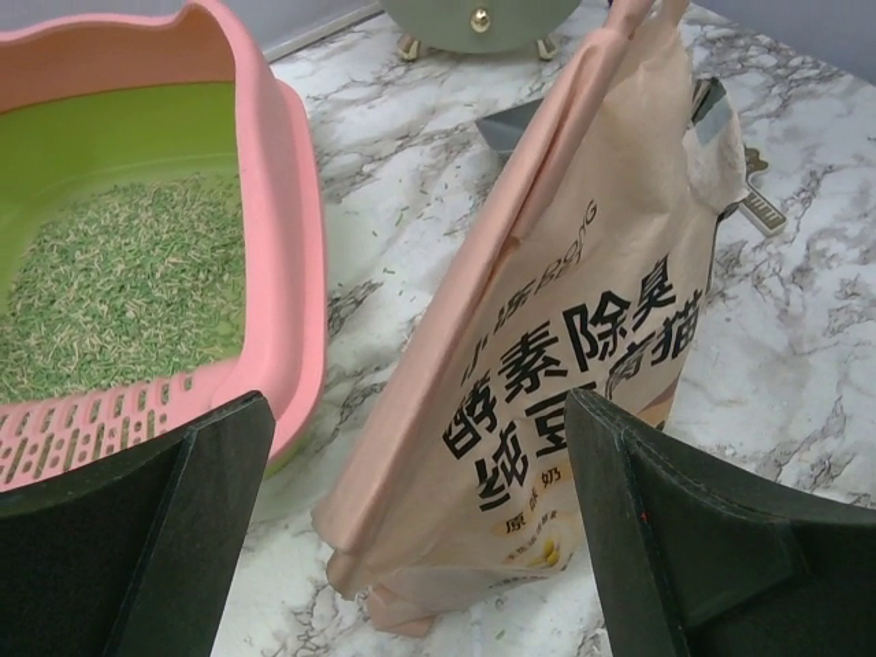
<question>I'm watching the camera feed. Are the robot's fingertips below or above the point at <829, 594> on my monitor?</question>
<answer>above</answer>
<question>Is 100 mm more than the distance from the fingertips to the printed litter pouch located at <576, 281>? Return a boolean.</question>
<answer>true</answer>
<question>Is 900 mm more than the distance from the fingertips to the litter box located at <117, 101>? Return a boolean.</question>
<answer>true</answer>
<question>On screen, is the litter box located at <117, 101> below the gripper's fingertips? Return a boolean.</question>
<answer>false</answer>
